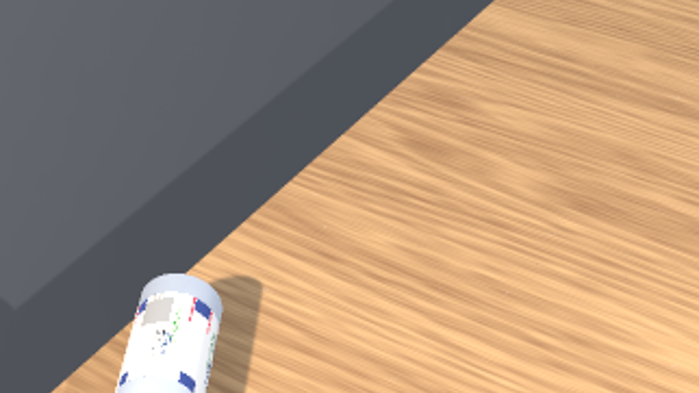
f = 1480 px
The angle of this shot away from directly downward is 52°.
